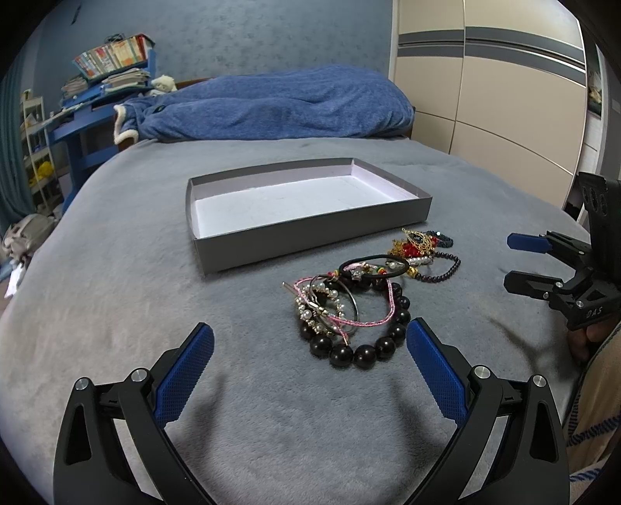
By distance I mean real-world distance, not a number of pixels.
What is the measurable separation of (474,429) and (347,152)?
0.688 meters

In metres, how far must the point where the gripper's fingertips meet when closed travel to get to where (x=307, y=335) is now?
0.026

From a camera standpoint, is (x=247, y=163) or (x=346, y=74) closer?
(x=247, y=163)

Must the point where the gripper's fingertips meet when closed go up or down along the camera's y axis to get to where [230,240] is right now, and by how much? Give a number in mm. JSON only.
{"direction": "up", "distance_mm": 48}

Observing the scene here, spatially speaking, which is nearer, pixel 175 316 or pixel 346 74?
pixel 175 316

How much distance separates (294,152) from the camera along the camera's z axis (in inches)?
23.28

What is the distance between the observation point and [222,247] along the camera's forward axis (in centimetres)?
18.6

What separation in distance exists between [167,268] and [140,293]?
38 mm

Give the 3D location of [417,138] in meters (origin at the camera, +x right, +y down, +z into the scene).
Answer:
(0.847, -0.938, 1.600)

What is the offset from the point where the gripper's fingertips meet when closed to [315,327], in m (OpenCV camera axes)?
(0.003, 0.009, 0.015)

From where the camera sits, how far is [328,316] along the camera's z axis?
0.454 feet

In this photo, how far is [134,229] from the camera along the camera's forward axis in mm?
255

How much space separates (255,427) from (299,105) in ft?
3.648

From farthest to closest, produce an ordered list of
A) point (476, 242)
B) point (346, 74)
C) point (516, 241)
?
point (346, 74) → point (476, 242) → point (516, 241)

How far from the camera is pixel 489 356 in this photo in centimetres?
13.4

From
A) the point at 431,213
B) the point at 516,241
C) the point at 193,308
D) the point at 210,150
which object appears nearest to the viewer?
the point at 193,308

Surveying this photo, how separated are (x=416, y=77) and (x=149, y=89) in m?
1.955

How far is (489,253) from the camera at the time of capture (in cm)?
25.3

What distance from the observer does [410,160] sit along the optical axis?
2.135ft

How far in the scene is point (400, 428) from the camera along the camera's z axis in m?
0.101

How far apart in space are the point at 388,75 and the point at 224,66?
1.403 metres

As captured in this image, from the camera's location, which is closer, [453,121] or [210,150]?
[210,150]

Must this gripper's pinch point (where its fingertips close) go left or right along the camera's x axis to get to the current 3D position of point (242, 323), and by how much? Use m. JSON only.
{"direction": "left", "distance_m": 0.048}

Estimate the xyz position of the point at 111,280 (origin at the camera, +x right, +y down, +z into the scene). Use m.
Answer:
(-0.199, 0.023, 0.177)

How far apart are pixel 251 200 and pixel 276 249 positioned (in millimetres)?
141

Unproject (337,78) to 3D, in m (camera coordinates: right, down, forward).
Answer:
(0.137, -0.919, 0.976)

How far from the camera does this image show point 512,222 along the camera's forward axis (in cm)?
35.3
